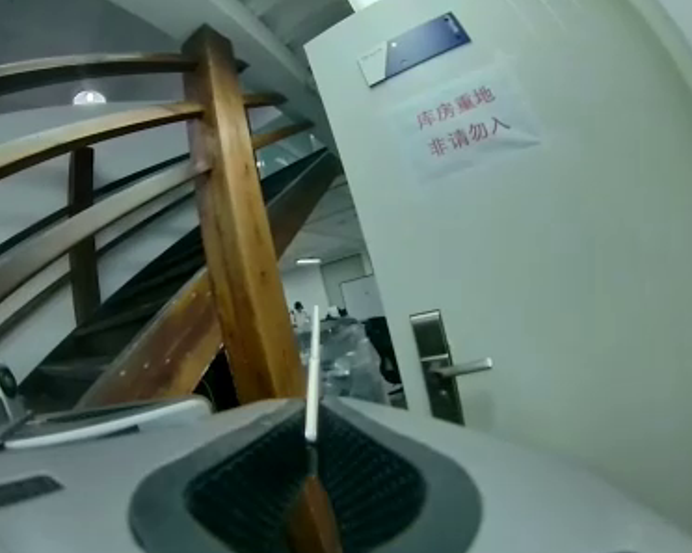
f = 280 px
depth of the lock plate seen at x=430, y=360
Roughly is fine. About 614 mm from the camera.
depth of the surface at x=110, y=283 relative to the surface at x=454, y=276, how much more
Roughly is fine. 817 mm.
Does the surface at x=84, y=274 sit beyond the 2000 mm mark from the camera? No
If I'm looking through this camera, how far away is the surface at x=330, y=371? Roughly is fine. Estimated at 1147 mm.
